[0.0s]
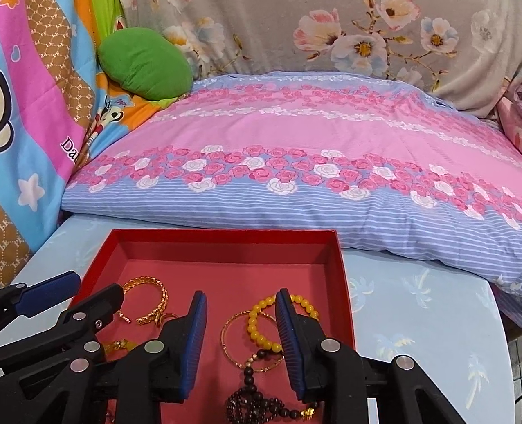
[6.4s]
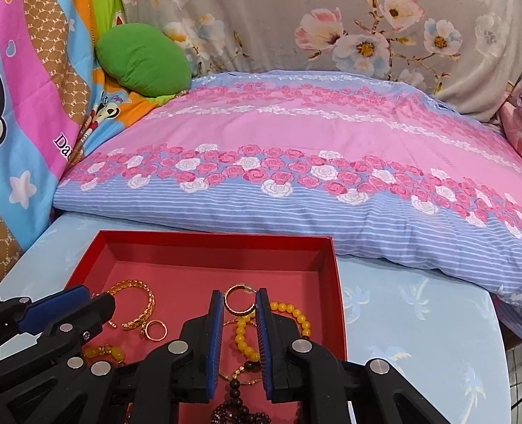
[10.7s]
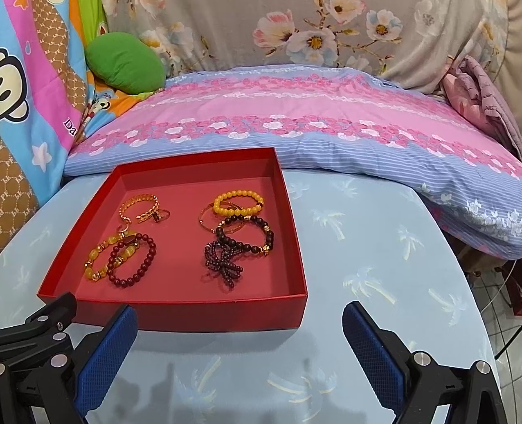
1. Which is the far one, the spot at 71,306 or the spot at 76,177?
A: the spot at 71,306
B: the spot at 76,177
B: the spot at 76,177
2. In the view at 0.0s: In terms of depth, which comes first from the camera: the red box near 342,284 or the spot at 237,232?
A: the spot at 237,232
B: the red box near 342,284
B: the red box near 342,284
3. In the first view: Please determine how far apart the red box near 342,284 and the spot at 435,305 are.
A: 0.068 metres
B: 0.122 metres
B: 0.122 metres
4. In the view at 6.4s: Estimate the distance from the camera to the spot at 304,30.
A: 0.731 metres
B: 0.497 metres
A: 0.731 metres
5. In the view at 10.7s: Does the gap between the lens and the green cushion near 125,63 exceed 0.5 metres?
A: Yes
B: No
A: Yes
